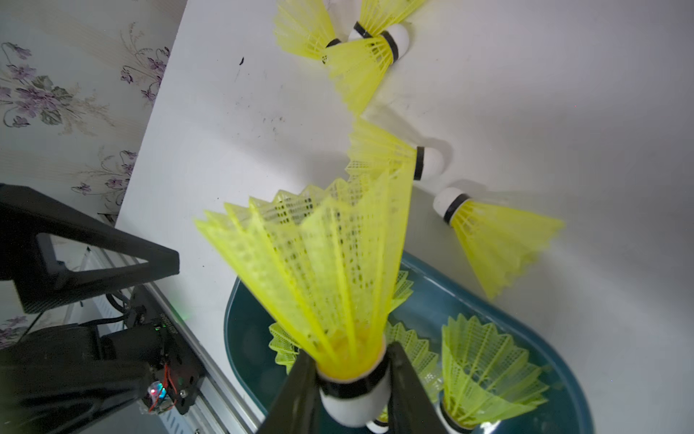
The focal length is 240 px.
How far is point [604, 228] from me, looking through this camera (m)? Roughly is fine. About 0.16m.
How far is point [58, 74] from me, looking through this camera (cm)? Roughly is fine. About 38cm.
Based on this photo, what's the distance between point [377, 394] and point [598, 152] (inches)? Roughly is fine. About 8in.
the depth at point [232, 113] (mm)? About 332mm.
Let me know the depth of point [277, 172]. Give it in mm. About 289mm.
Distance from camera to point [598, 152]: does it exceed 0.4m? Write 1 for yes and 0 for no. 0
